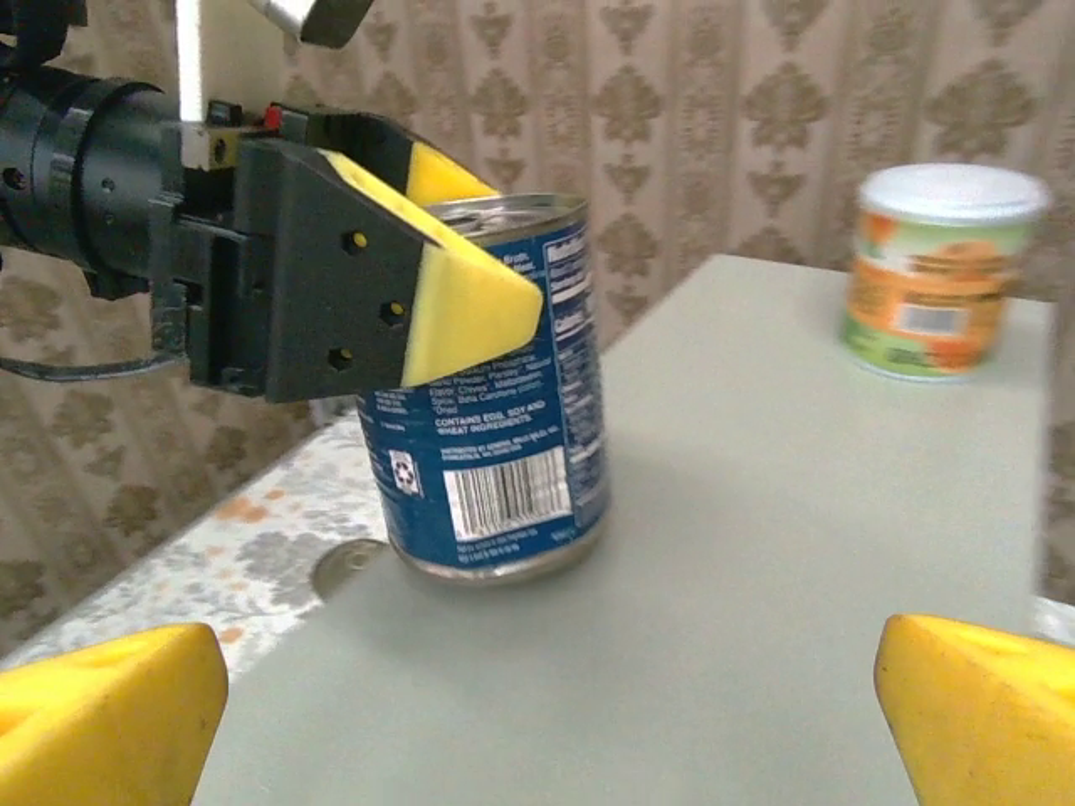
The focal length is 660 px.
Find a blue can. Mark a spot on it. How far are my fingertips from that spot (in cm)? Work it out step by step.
Where the fingertips would meet: pixel (550, 652), depth ≈ 9.3 cm
Blue can: pixel (494, 418), depth ≈ 18.5 cm
Forward = object depth - fingertip depth = 18.5 - 9.3 = 9.2 cm
Right of the fingertips ≈ -1.5 cm
Down from the fingertips ≈ -3.1 cm
Straight-line distance = √(forward² + right² + down²) = √(9.2² + (-1.5)² + (-3.1)²) = 9.8 cm
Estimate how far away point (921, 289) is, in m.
0.30
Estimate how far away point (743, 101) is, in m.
0.56
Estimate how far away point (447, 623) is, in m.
0.22
